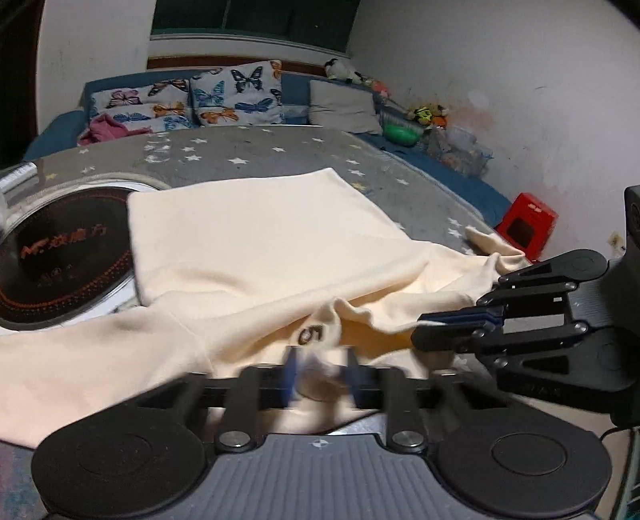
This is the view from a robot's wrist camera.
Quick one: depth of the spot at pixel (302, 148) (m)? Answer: 0.519 metres
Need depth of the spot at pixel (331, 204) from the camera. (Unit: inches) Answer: 13.7 inches
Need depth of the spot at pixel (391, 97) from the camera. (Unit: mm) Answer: 2295 millimetres
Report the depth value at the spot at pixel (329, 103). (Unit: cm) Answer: 191.8 centimetres
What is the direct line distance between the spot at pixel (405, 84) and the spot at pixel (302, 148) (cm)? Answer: 232.4 centimetres
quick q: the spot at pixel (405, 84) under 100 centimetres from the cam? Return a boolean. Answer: false
